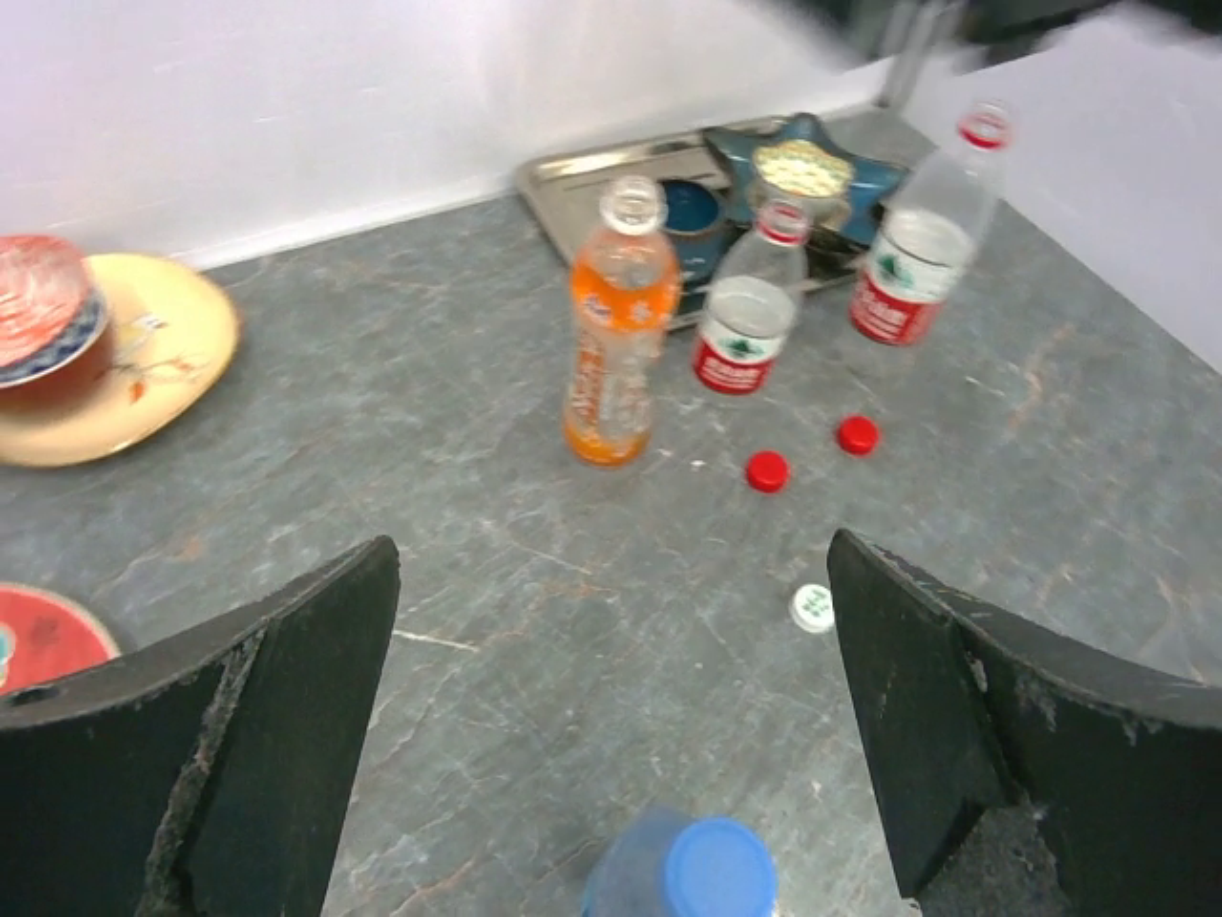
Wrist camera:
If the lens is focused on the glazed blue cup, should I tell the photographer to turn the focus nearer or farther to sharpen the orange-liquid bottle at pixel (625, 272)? Nearer
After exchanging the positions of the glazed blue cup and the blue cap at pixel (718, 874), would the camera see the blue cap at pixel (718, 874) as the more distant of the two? Yes
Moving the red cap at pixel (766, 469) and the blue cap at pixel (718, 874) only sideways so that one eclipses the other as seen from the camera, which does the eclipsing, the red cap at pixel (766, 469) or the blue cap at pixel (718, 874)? The blue cap
